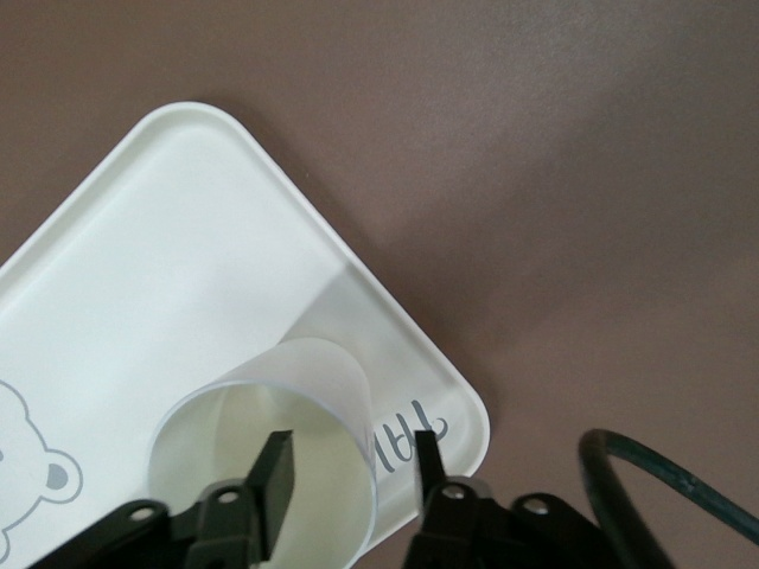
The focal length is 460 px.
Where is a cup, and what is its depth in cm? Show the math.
Location: (304, 388)
Endpoints: (151, 453), (372, 453)
Apparent span = 372 - 151 = 221 px
Physical span: about 7.4 cm
Distance = focal length * physical span / apparent span = 460 * 7.4 / 221 = 15.4 cm
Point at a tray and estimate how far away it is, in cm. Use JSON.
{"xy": [185, 260], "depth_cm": 22.0}
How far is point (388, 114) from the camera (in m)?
0.21
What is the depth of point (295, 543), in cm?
16.5
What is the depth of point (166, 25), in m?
0.20
